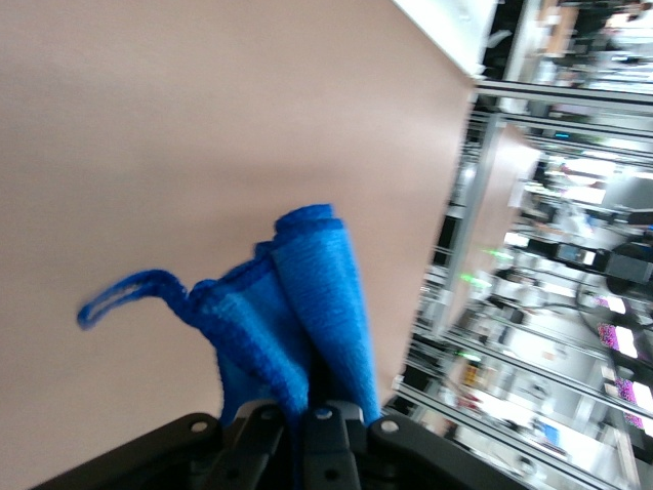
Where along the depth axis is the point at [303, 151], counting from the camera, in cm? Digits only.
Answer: 61.1
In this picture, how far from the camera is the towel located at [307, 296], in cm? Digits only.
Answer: 12.7
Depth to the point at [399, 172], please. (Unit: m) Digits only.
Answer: 0.969
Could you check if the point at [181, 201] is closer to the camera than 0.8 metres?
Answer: yes
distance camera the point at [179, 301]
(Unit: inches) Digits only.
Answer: 4.7
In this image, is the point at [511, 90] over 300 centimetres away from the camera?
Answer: no
